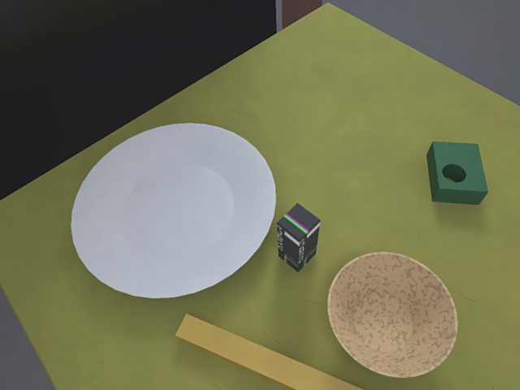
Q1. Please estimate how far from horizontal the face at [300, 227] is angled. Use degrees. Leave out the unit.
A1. 0

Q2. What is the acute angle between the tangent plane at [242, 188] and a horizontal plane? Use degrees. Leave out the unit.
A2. 21

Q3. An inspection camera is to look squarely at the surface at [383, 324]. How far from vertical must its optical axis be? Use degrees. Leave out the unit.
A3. 0

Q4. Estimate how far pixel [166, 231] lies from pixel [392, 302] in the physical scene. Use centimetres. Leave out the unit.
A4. 22.9

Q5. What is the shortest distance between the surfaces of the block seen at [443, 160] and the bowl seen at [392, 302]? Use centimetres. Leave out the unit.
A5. 9.7

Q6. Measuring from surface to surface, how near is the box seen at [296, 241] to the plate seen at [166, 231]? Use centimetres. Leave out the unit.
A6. 1.5

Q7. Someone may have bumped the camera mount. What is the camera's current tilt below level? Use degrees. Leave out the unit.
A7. 57

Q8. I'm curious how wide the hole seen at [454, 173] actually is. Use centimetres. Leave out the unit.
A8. 2.3

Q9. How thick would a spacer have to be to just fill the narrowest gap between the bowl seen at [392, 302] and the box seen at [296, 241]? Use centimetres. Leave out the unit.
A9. 3.5

